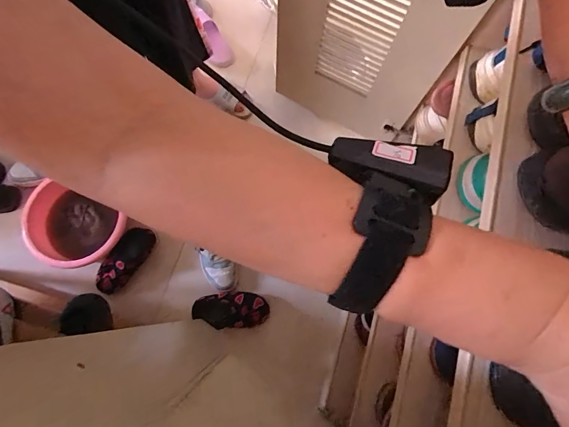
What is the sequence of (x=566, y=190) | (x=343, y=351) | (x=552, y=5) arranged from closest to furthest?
(x=552, y=5) < (x=566, y=190) < (x=343, y=351)

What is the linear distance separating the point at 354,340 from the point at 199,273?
429 millimetres

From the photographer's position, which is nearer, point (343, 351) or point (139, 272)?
point (343, 351)

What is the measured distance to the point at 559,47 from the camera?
0.20 meters

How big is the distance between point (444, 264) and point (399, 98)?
0.69 metres

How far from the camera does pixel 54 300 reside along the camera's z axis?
93.0 centimetres

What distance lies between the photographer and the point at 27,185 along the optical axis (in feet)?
3.11

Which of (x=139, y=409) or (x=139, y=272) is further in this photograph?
(x=139, y=272)

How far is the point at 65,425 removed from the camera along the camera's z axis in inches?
19.88

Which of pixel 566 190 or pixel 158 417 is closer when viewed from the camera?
pixel 566 190

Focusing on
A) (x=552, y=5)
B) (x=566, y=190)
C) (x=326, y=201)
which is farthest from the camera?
(x=566, y=190)

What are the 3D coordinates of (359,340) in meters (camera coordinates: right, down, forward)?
(0.170, 0.291, 0.827)

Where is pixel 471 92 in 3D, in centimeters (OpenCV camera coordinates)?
(30.1, -19.6, 58.6)

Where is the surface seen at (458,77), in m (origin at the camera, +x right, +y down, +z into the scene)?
(0.296, -0.232, 0.616)

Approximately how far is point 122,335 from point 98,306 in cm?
8.5

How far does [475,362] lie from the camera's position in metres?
0.35

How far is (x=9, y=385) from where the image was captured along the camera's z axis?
1.403 feet

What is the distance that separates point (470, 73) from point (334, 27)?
0.28 m

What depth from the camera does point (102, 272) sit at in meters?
0.89

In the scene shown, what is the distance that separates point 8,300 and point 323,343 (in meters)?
0.73

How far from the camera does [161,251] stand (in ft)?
3.17

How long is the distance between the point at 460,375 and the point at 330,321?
665mm

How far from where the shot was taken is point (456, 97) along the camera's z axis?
0.60 m
